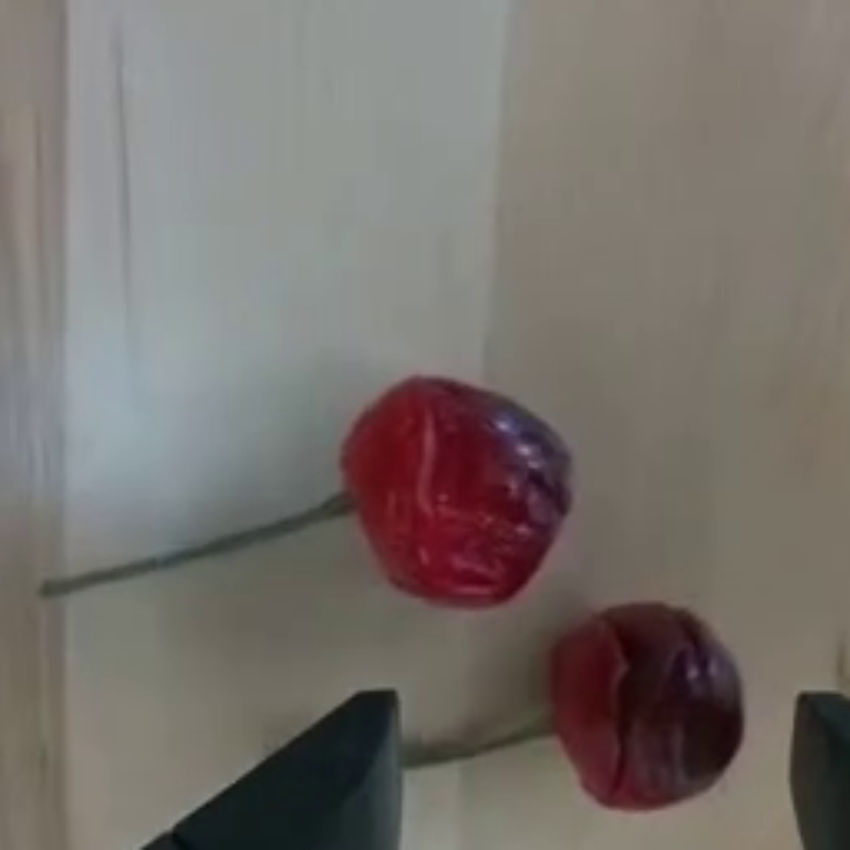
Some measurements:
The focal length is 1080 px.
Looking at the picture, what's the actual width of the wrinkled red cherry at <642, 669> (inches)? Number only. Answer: 0.8
